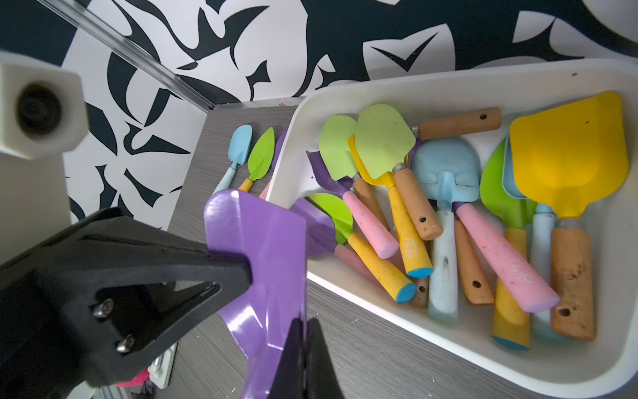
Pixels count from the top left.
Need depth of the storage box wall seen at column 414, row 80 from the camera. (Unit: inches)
10.2 inches
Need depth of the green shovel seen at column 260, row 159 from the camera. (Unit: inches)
18.5 inches
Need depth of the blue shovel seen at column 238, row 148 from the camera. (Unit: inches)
20.3 inches
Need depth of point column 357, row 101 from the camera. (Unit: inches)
12.6 inches
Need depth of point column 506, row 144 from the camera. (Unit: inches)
9.0 inches
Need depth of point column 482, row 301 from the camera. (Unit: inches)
8.1 inches
